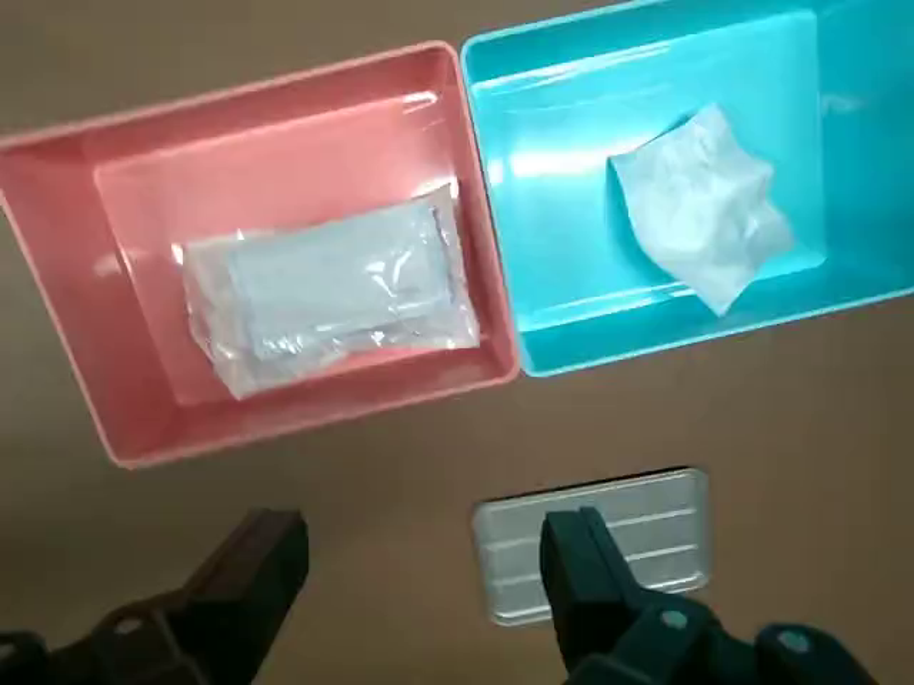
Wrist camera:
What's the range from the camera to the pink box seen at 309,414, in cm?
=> Roughly 43.5 centimetres.
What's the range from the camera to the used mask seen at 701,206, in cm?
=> Roughly 47.3 centimetres.
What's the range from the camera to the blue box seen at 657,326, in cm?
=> Roughly 46.7 centimetres.
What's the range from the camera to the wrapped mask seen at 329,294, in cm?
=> Roughly 46.3 centimetres.
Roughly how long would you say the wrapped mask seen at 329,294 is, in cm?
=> Roughly 25.4 centimetres.
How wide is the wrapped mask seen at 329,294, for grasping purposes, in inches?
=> Roughly 4.6 inches.
